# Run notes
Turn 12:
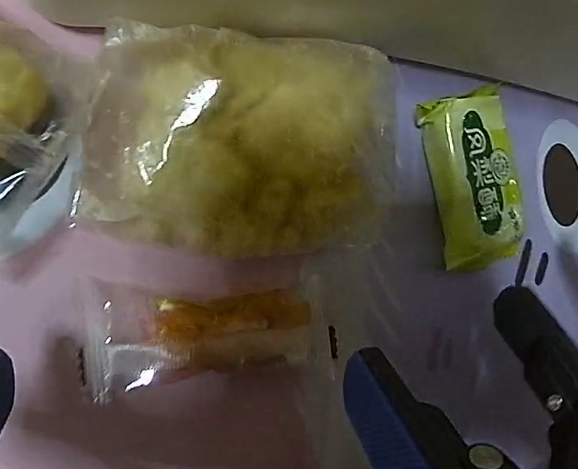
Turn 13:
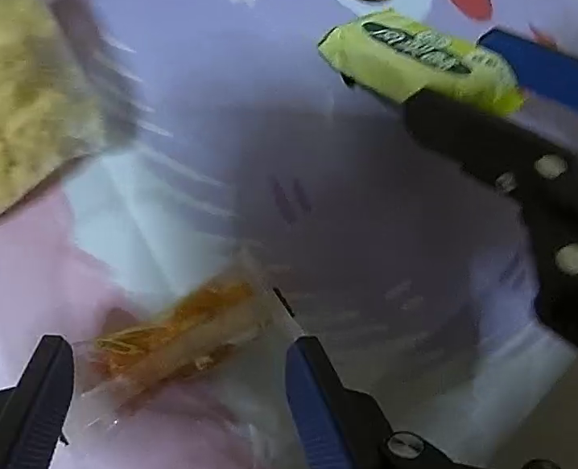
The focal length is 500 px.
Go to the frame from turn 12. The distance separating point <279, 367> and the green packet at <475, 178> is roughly 9.5 cm.
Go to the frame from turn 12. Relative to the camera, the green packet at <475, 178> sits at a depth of 17.1 cm.
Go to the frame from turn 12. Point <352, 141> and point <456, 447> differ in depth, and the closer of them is point <456, 447>.
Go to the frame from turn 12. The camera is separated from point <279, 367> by 15.8 cm.
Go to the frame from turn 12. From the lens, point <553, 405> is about 12.6 cm away.
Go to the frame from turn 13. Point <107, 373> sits 13.4 cm from the camera.
